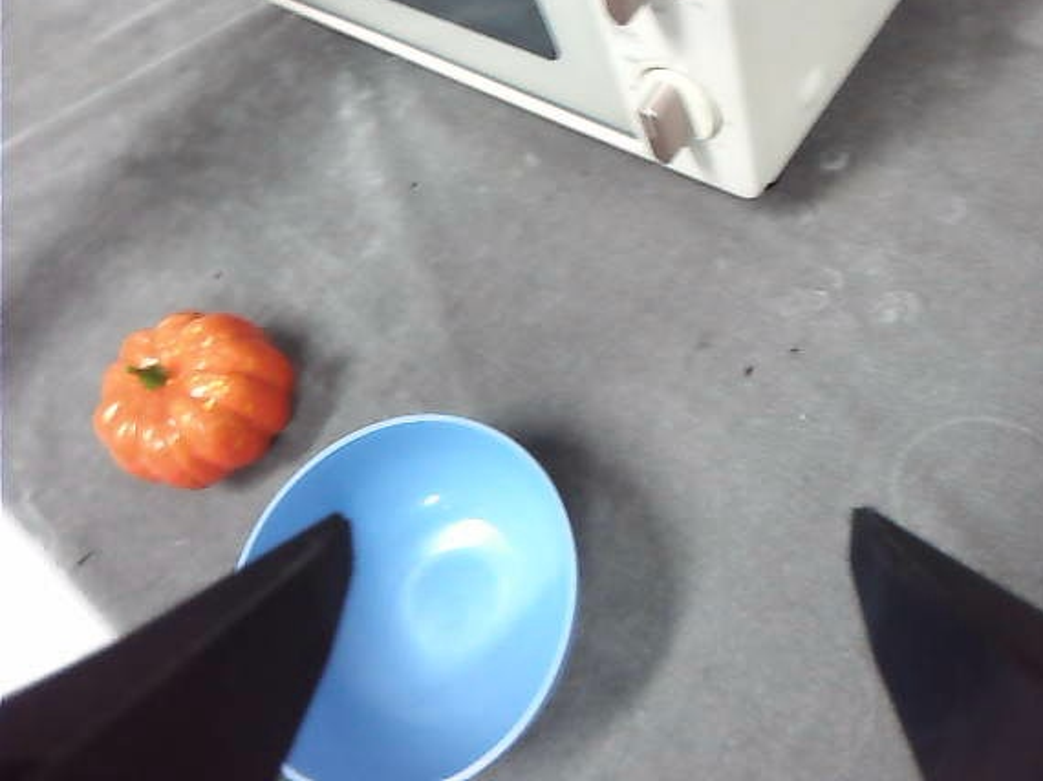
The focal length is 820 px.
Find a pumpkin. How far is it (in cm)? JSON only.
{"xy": [193, 399], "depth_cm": 36.6}
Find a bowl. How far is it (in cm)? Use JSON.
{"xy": [441, 591], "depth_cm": 34.5}
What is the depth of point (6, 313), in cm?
48.7
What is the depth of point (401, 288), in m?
0.423
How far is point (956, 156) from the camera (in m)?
0.377
